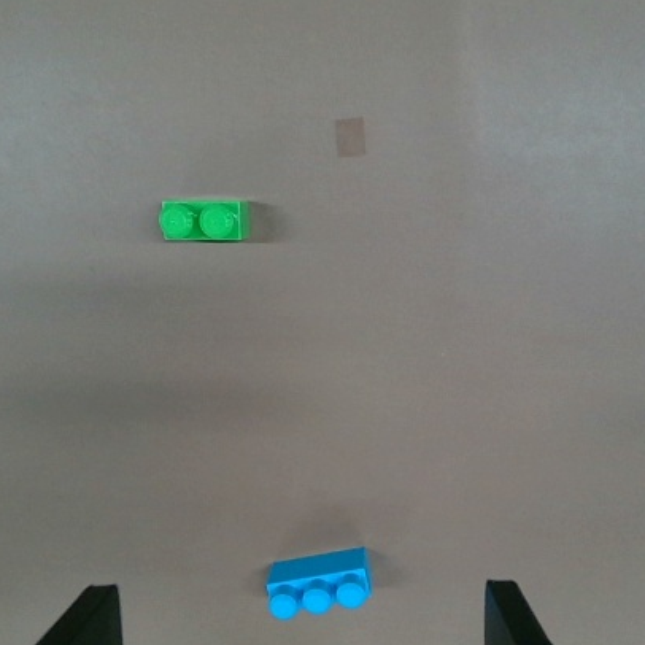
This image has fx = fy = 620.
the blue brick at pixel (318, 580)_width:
5.6 cm
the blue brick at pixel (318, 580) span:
9.9 cm
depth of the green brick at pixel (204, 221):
47.6 cm
